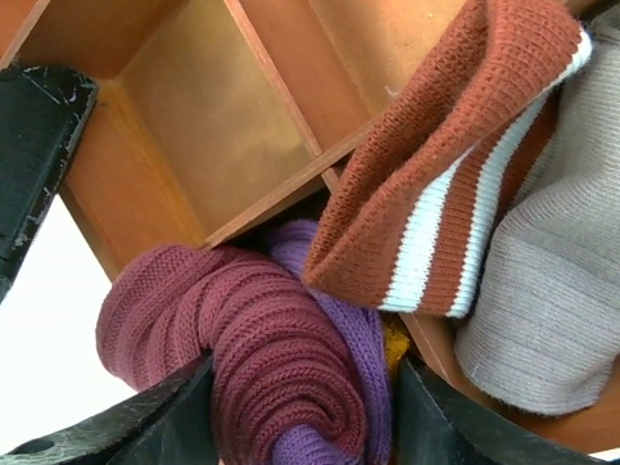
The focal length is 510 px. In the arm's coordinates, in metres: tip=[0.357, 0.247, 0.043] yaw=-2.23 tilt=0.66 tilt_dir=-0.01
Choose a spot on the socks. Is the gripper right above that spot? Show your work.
Socks: at (279, 362)
Going straight down, the gripper lands at: (309, 358)
Offset right in the picture: about 0.006 m (as if seen from straight overhead; perspective puts the point's pixel left of the landing spot)
Offset up in the picture: about 0.012 m
Picture right, in the arm's axes = (cos(yaw), sin(yaw)) = (cos(-2.23), sin(-2.23)) = (-0.612, -0.790)
Picture up, in the arm's axes = (-sin(yaw), cos(yaw)) = (0.790, -0.612)
Move = offset right * picture right + offset up * picture up = 0.006 * (-0.612, -0.790) + 0.012 * (0.790, -0.612) = (0.006, -0.012) m
Target = tip + move = (0.357, 0.247) + (0.006, -0.012) = (0.363, 0.235) m
Length of the move = sqrt(0.006^2 + (-0.012)^2) = 0.013 m
Lined up (within 0.02 m)? 0.013 < 0.02, so yes
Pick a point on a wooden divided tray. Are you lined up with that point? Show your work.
Wooden divided tray: at (202, 105)
Going straight down, the gripper lands at: (309, 358)
Offset right in the picture: about -0.059 m
Offset up in the picture: about 0.071 m
Picture right, in the arm's axes = (cos(yaw), sin(yaw)) = (cos(-2.23), sin(-2.23)) = (-0.612, -0.790)
Picture up, in the arm's axes = (-sin(yaw), cos(yaw)) = (0.790, -0.612)
Move = offset right * picture right + offset up * picture up = -0.059 * (-0.612, -0.790) + 0.071 * (0.790, -0.612) = (0.092, 0.003) m
Target = tip + move = (0.357, 0.247) + (0.092, 0.003) = (0.449, 0.250) m
Length of the move = sqrt(0.092^2 + 0.003^2) = 0.092 m
Lined up (within 0.02 m)? 0.092 >= 0.02, so no
